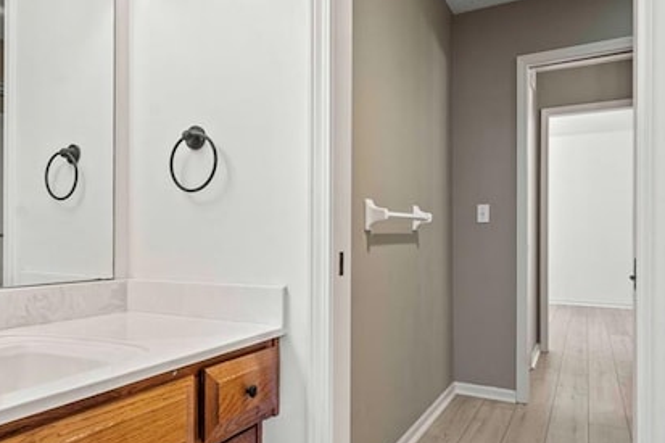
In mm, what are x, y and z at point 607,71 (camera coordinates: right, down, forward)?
(1943, -1070, 3982)

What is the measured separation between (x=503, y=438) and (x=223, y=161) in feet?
6.83

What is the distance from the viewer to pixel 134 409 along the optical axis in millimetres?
878

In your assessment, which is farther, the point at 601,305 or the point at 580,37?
the point at 601,305

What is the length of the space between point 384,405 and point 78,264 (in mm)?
1419

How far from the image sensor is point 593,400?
3.31 m

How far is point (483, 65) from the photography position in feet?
11.2

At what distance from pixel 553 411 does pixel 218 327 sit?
97.7 inches

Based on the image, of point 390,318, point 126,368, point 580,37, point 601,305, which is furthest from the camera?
point 601,305

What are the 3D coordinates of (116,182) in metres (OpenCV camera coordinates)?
(-0.65, -0.12, 1.54)

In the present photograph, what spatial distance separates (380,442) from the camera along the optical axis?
7.36 feet

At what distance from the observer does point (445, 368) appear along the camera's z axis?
3.25 m

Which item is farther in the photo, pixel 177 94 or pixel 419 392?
pixel 419 392

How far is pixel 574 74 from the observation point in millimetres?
4192

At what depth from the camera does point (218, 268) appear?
4.66 ft

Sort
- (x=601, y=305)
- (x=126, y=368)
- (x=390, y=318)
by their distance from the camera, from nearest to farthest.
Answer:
(x=126, y=368), (x=390, y=318), (x=601, y=305)

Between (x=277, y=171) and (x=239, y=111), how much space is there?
21 centimetres

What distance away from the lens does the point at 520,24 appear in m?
3.33

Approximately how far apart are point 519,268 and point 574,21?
1474 mm

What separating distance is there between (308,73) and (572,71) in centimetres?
351

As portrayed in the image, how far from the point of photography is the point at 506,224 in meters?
3.33

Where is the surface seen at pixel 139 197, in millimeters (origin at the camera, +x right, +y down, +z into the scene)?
(-591, -73, 1558)

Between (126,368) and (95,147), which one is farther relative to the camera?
(95,147)
